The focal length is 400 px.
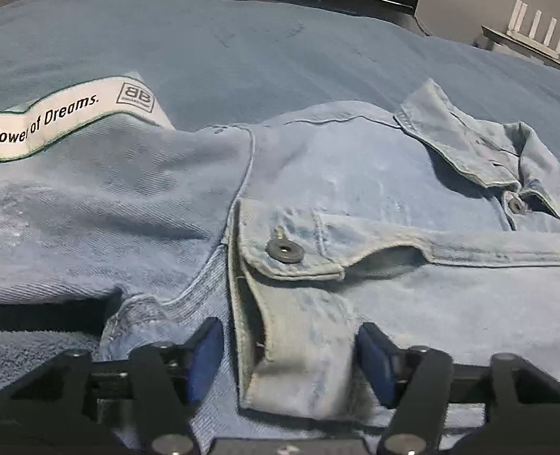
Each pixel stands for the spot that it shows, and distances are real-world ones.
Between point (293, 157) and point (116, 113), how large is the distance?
4.75 inches

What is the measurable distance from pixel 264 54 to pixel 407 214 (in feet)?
1.056

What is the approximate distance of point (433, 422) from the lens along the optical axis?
0.065 metres

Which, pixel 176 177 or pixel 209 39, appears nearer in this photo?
pixel 176 177

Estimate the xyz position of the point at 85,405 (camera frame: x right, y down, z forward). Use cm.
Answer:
(-4.3, 3.9, 7.3)

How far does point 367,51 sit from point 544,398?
1.850 ft

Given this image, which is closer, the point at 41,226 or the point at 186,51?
the point at 41,226

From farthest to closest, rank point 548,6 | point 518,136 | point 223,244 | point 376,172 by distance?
point 548,6 > point 518,136 > point 376,172 > point 223,244

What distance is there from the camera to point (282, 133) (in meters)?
0.274

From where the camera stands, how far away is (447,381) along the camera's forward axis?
8.0cm

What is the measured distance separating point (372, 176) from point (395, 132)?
0.303ft

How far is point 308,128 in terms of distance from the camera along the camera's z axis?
12.17 inches

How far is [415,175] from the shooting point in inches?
11.79

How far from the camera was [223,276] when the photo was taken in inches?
6.88

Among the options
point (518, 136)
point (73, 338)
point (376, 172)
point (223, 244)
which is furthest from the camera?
point (518, 136)

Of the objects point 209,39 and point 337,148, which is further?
point 209,39

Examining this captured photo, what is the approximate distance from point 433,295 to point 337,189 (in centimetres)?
10.2

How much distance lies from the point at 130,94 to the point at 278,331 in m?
0.179

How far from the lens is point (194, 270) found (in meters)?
0.180

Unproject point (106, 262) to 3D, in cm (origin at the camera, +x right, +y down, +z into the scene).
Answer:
(-8.2, 1.6, 17.4)

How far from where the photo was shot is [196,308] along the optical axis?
0.157 meters

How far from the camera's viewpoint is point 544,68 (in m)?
0.690

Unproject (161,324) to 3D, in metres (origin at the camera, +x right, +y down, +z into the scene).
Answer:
(-0.046, 0.037, 0.145)
